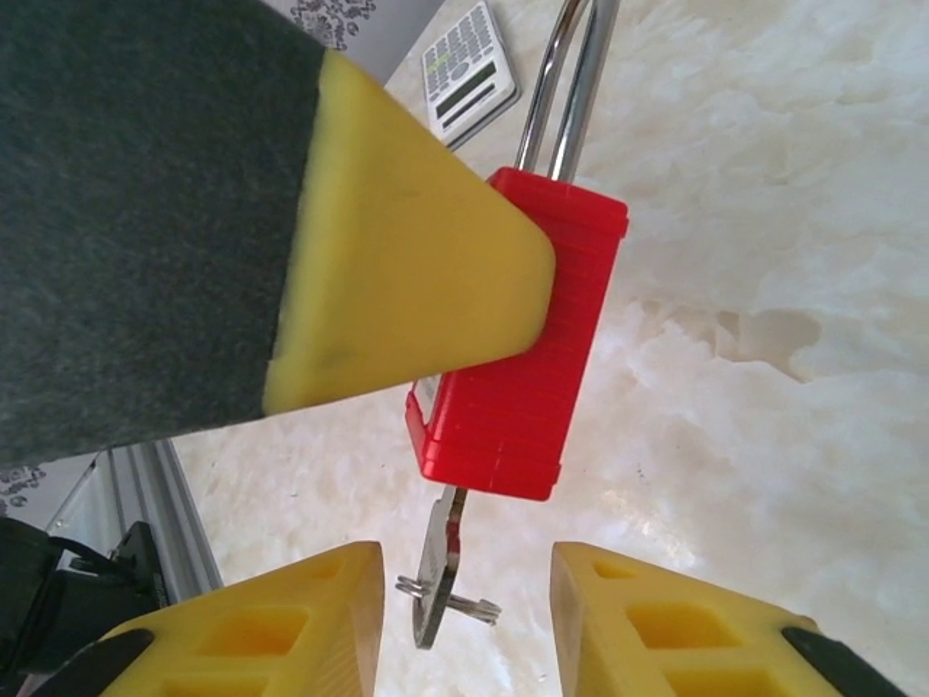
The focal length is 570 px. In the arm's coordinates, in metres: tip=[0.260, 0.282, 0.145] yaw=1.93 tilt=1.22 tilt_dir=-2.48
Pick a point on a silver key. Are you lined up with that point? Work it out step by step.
Silver key: at (439, 574)
Where the gripper would land if lowered vertically: (468, 570)
Error right in the picture ≈ -0.006 m
Error up in the picture ≈ 0.000 m
Picture right, in the arm's axes = (cos(yaw), sin(yaw)) = (cos(1.93), sin(1.93)) = (-0.352, 0.936)
Picture up, in the arm's axes = (-sin(yaw), cos(yaw)) = (-0.936, -0.352)
Move = error right × picture right + error up × picture up = -0.006 × (-0.352, 0.936) + 0.000 × (-0.936, -0.352) = (0.002, -0.006) m
New position = tip + move = (0.260, 0.282) + (0.002, -0.006) = (0.262, 0.276) m
Length of the move = √(0.002² + (-0.006)²) = 0.006 m
Lined up (within 0.02 m)? 0.006 < 0.02, so yes
